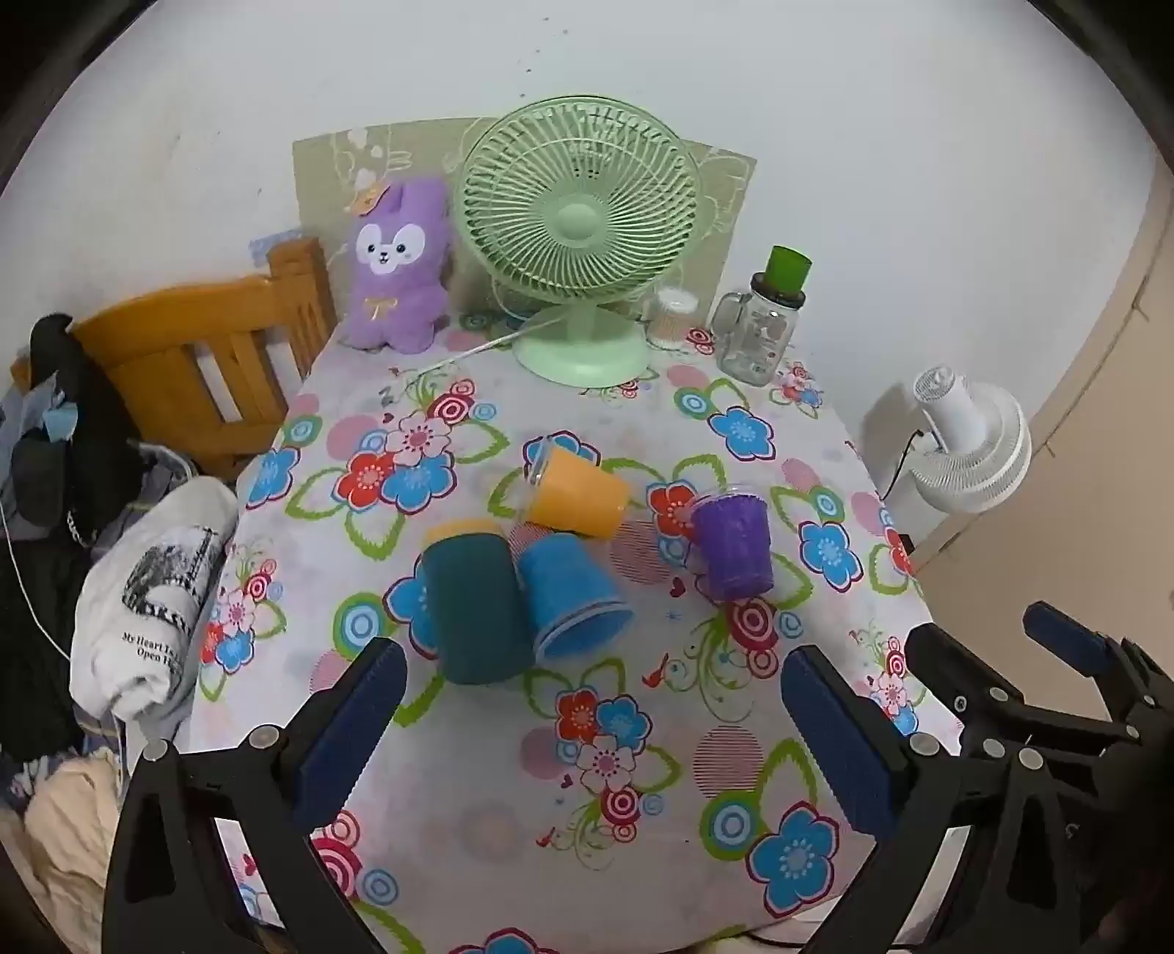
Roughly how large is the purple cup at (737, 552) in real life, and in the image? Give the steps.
Actual span ≈ 8.8 cm
Endpoints: (723, 491), (748, 597)
Span in pixels = sqrt((748 - 723)^2 + (597 - 491)^2) = 109 px
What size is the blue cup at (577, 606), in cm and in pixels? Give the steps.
Actual span ≈ 9.3 cm
Endpoints: (560, 534), (588, 651)
Span in pixels = sqrt((588 - 560)^2 + (651 - 534)^2) = 120 px
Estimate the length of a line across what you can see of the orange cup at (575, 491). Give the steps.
Actual span ≈ 8.0 cm
Endpoints: (529, 478), (626, 507)
Span in pixels = sqrt((626 - 529)^2 + (507 - 478)^2) = 101 px
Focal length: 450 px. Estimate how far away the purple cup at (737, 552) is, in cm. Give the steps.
Distance = focal length * actual span / span in pixels = 450 * 8.8 / 109 = 36.3 cm
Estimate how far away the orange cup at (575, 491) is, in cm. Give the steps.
Distance = focal length * actual span / span in pixels = 450 * 8.0 / 101 = 35.6 cm
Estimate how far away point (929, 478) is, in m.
0.680
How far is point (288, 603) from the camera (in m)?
0.311
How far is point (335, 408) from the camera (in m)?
0.446
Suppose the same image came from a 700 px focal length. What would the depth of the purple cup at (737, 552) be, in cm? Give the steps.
Distance = focal length * actual span / span in pixels = 700 * 8.8 / 109 = 56.5 cm
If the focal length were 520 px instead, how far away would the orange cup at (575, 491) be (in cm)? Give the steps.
Distance = focal length * actual span / span in pixels = 520 * 8.0 / 101 = 41.2 cm
